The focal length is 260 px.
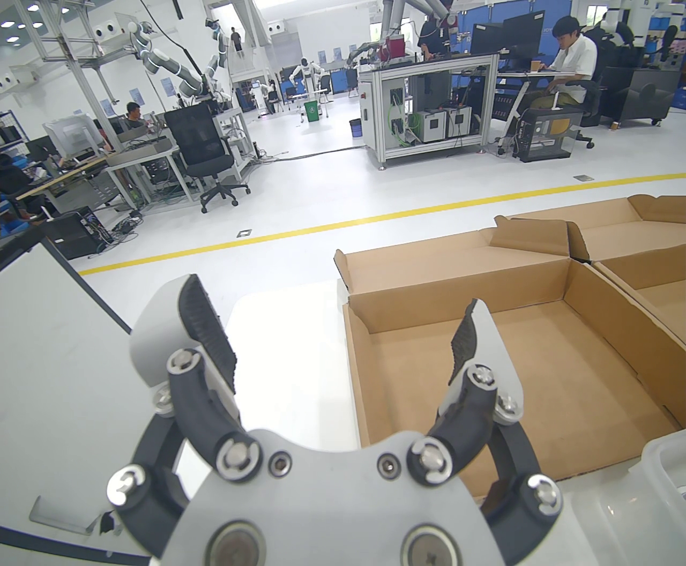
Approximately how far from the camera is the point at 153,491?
0.205ft

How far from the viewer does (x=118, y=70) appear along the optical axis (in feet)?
11.050

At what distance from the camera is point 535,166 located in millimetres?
2306

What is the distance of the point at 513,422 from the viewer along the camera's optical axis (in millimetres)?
75

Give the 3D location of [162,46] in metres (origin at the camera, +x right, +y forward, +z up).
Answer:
(-2.033, 2.758, 2.819)

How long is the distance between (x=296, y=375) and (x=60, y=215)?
12.199 ft

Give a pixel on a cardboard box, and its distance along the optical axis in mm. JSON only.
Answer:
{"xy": [565, 372], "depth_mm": 279}

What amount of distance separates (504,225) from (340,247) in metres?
1.402

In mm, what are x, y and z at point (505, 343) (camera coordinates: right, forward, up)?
(220, 323, -74)

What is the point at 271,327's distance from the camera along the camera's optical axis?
0.434m

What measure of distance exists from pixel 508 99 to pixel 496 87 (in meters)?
0.199

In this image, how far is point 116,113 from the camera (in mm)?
3423

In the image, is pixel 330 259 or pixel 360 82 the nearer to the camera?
pixel 330 259

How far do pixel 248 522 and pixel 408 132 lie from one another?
3393mm

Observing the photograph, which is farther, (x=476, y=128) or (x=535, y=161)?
(x=476, y=128)

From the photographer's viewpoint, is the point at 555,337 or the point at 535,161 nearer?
the point at 555,337

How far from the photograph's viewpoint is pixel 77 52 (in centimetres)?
287.6

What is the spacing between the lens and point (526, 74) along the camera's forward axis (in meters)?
2.136
